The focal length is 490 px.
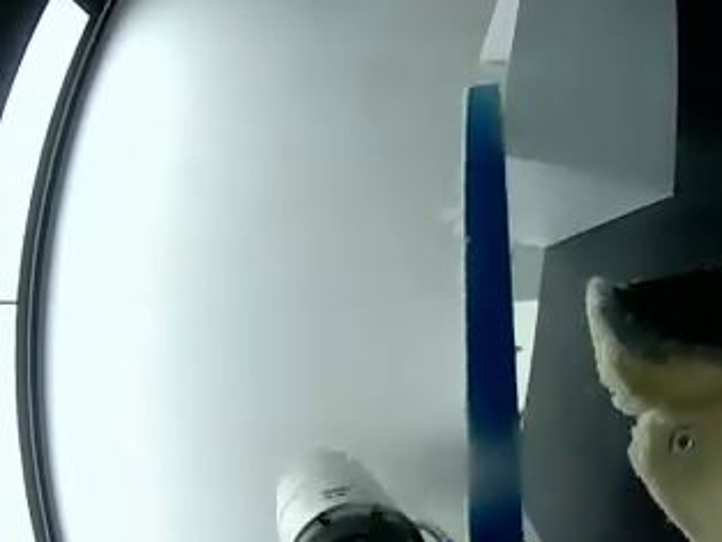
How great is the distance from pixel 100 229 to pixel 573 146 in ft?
5.992

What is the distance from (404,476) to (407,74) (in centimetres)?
136.4

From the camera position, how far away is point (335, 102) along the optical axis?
1.626 m

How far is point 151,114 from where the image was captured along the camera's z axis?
1727 mm

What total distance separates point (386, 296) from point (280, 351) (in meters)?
0.395

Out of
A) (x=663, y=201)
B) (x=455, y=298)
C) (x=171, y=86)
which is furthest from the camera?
(x=171, y=86)

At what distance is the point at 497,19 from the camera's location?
59.4cm

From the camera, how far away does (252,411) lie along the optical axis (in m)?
1.586

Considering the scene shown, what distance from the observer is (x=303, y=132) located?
1.634 metres

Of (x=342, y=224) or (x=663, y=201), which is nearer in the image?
(x=663, y=201)

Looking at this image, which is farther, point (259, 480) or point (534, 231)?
point (259, 480)

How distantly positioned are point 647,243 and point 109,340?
180.0cm

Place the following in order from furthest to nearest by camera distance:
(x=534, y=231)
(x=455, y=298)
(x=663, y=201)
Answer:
(x=455, y=298) > (x=534, y=231) > (x=663, y=201)

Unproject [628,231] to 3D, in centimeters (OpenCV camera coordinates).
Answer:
(23.6, -4.4, 39.2)

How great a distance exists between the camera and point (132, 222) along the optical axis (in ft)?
5.572

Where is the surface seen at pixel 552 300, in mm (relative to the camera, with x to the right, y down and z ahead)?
(252, 36, 609)

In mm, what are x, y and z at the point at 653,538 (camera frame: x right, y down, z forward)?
(196, 182, 252)

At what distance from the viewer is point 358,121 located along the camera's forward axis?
63.45 inches

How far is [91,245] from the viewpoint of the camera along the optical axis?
5.626 feet

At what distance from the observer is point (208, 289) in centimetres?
163.8

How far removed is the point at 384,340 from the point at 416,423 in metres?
0.292

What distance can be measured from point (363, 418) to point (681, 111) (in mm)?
1398

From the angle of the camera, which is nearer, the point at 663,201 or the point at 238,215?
the point at 663,201
